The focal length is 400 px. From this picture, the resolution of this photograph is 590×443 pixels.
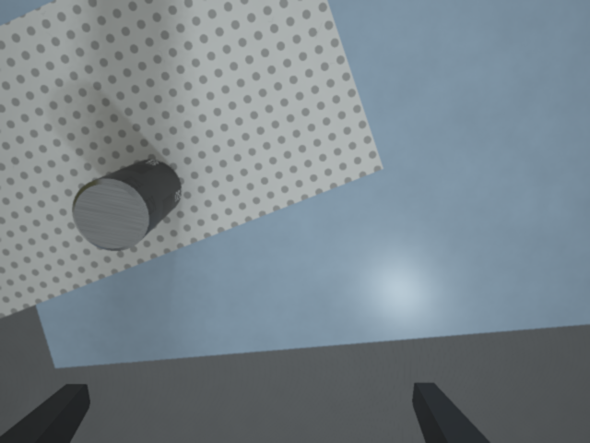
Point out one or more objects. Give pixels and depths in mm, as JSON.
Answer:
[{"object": "can", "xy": [125, 204], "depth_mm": 339}]

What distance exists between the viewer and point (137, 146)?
445 millimetres

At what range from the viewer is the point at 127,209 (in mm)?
341

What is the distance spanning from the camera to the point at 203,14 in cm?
40.7

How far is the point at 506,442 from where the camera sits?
162.7 cm

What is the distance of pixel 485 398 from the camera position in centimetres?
156.0

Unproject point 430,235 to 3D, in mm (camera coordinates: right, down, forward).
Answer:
(166, 17, 483)

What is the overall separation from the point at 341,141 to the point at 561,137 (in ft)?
0.823

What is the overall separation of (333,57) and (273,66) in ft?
0.211

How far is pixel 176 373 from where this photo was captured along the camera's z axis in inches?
59.14

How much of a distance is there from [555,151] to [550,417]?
160.6 centimetres

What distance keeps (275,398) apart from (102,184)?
1410 mm

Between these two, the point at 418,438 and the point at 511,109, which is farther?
the point at 418,438

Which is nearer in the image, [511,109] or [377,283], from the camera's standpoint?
[511,109]

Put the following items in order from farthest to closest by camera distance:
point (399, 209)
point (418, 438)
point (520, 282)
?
point (418, 438), point (520, 282), point (399, 209)

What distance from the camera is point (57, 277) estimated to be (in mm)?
490

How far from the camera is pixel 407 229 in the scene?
48.0 centimetres

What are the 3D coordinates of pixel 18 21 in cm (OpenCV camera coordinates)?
(-28.3, -20.5, 40.6)
